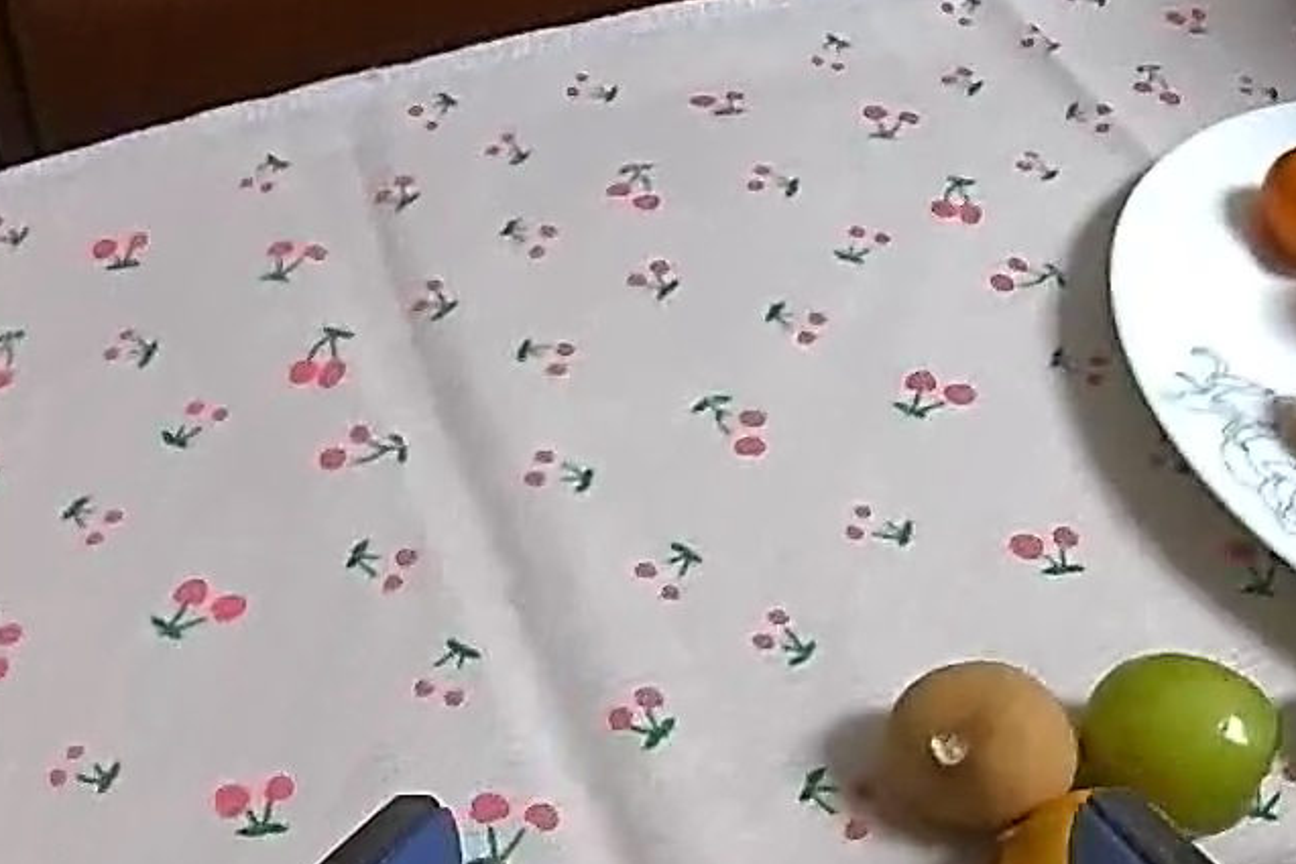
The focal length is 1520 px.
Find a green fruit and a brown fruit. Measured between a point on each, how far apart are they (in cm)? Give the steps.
Green fruit: at (1181, 728), depth ≈ 23.5 cm
Brown fruit: at (977, 738), depth ≈ 23.4 cm
Difference in the image plane ≈ 3.3 cm
Depth difference = 23.5 - 23.4 = 0.1 cm
Straight-line distance = sqrt(difference in the image plane^2 + depth difference^2) = sqrt(3.3^2 + 0.1^2) = 3.3 cm
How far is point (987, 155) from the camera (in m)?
0.380
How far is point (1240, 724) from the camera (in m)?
0.236
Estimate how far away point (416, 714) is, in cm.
25.5
